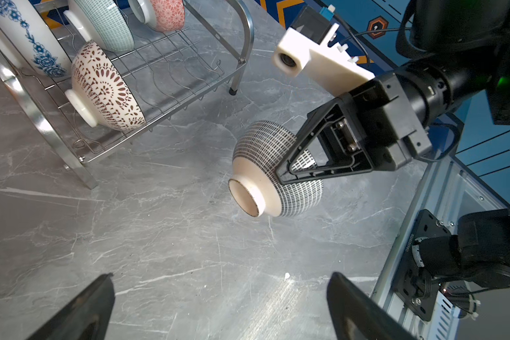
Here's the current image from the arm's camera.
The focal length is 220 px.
- How far must you still advance to be level with the steel dish rack seen at (169,75) (metres)?
- About 0.404 m.
- left or right of the jaws: the steel dish rack seen at (169,75)
- Pretty sure it's left.
